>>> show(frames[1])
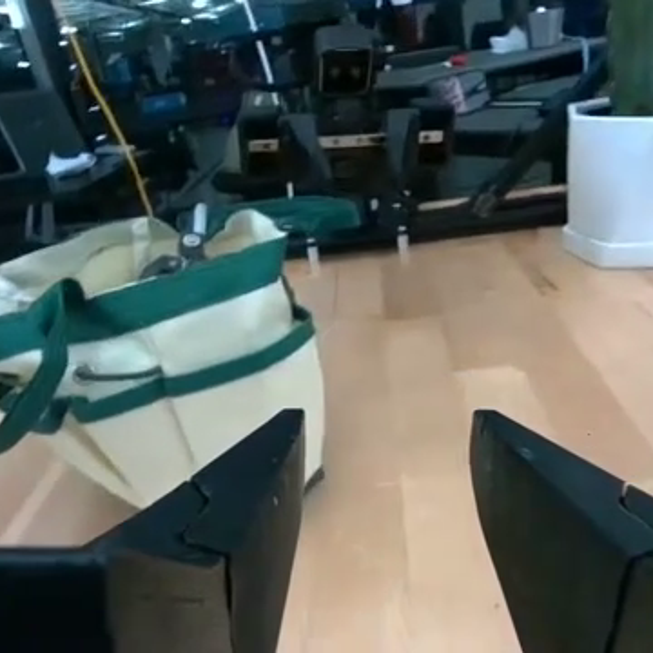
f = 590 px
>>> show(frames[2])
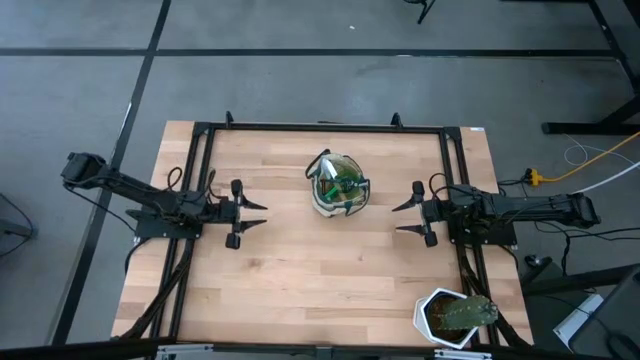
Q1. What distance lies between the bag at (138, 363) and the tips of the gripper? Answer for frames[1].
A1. about 7.2 inches

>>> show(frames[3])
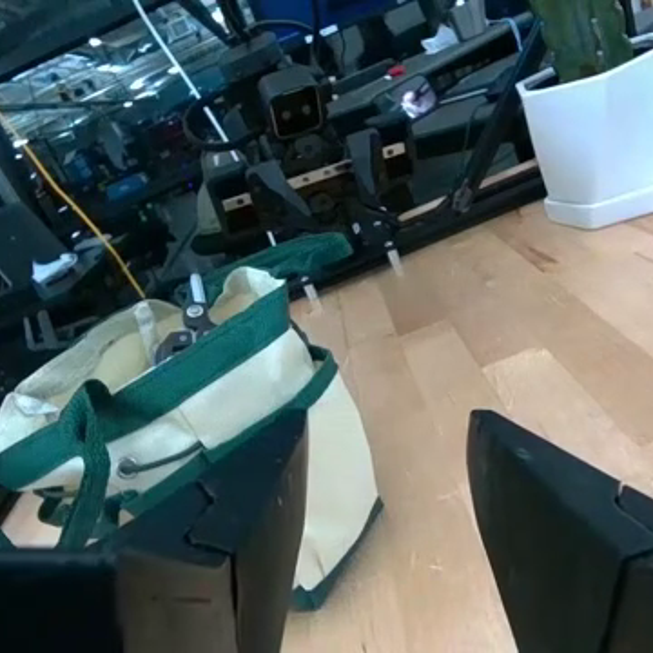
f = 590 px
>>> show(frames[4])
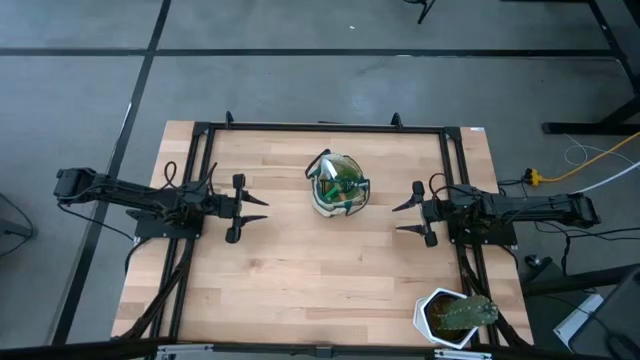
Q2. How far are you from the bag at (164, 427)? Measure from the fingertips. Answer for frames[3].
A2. about 7.0 inches

